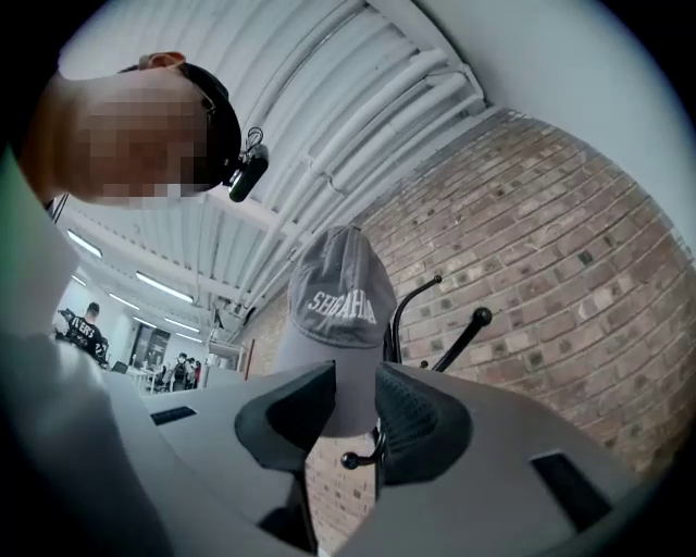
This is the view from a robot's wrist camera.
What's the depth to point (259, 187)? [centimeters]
Around 129.1 cm.
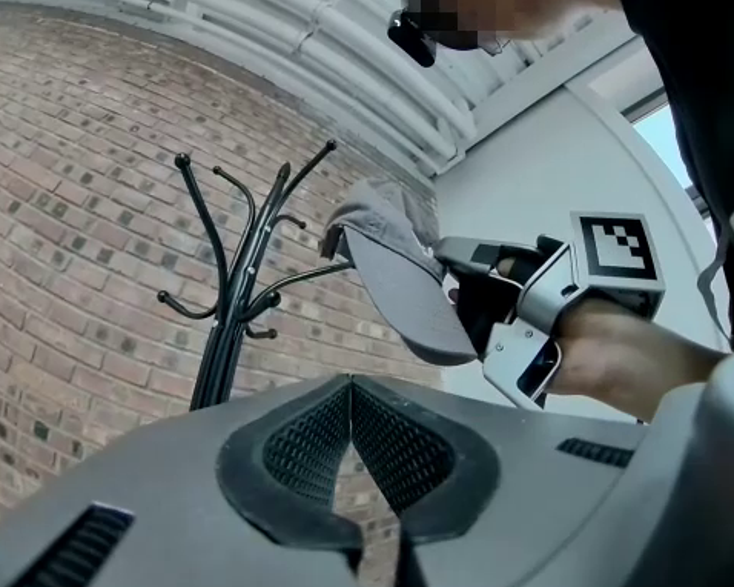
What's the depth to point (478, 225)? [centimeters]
Around 119.8 cm.
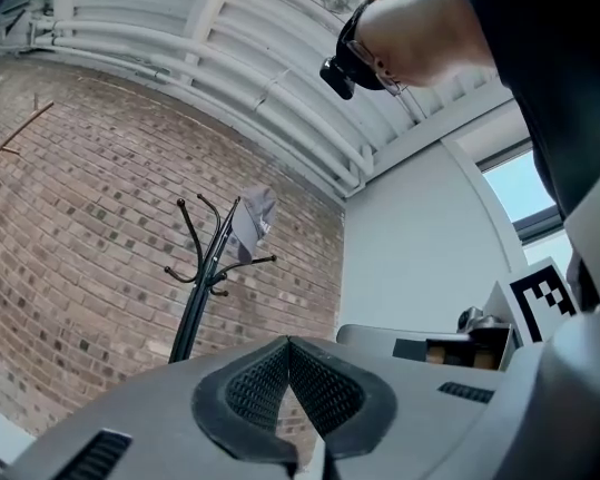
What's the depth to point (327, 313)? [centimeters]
Around 109.4 cm.
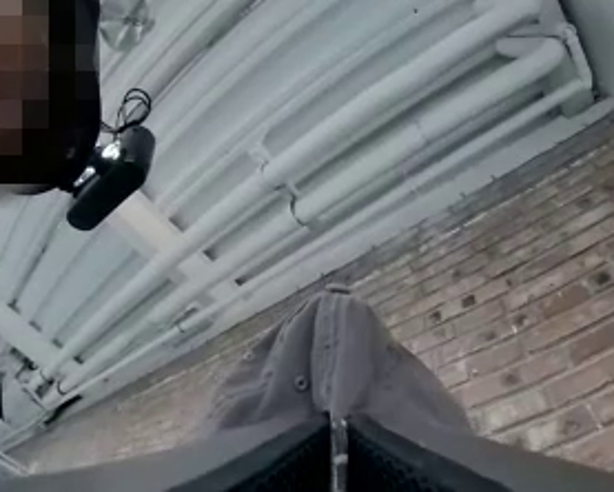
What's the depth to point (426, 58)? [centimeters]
Around 82.7 cm.
